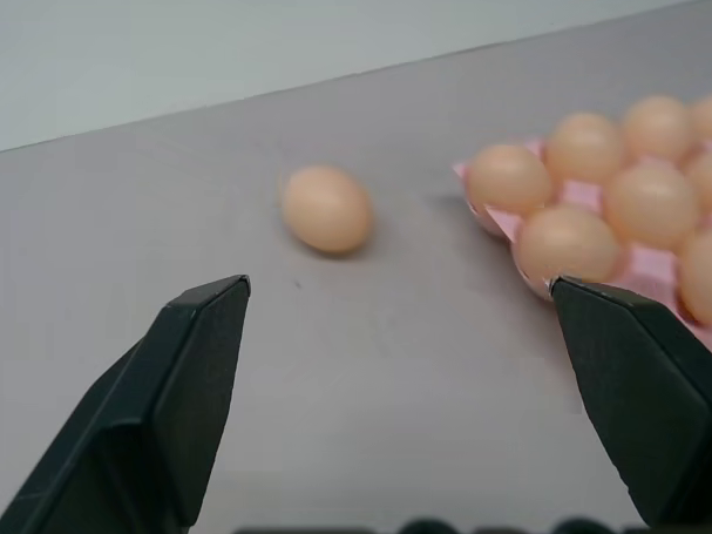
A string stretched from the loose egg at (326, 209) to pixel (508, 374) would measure 0.11 m.
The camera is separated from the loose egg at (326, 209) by 0.21 m.
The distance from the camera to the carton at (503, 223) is 0.21 m.
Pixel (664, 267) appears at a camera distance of 0.19 m.
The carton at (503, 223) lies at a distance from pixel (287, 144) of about 0.15 m.
